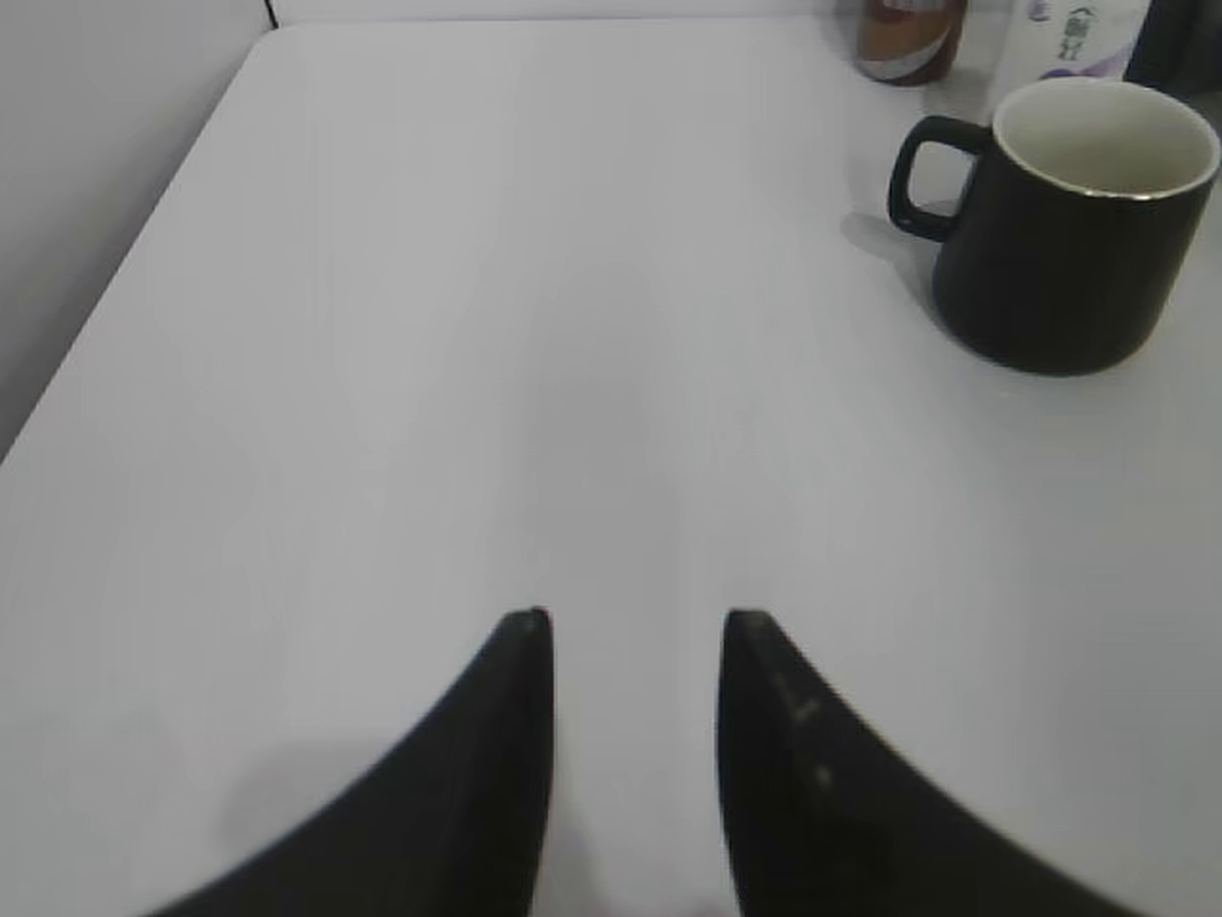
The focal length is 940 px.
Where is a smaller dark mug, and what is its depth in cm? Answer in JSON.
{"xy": [1066, 239], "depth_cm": 34.1}
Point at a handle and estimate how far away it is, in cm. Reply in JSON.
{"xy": [961, 134], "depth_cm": 37.8}
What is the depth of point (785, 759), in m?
0.083
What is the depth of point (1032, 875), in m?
0.066
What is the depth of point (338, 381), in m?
0.398
